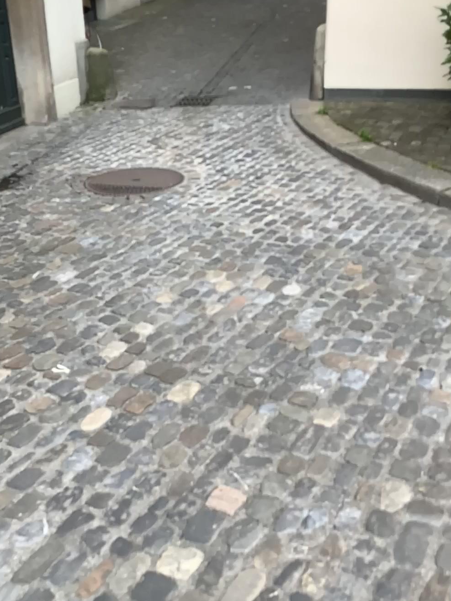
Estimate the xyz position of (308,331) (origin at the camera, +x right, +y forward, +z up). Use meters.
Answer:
(0.35, 3.01, -0.13)

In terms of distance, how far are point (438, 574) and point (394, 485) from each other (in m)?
0.34

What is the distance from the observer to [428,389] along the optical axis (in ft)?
8.48

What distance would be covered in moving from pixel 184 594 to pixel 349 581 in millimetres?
412

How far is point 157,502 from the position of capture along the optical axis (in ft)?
6.80

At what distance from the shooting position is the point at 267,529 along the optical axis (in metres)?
1.97

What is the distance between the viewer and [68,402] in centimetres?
256

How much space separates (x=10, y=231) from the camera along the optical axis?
4274 mm

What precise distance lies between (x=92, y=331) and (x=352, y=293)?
1.21 meters

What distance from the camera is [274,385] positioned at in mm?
2636

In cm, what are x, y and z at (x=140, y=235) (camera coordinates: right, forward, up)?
(-49, 410, 37)

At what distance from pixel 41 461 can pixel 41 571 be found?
46 centimetres

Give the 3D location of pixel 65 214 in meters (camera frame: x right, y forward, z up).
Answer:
(-1.01, 4.51, 0.54)

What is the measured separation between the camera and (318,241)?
393 centimetres

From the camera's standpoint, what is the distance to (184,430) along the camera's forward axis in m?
2.39

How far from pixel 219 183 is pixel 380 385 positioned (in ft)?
8.50

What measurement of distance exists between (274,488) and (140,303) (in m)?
1.39

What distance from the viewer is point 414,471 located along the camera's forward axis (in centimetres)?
217
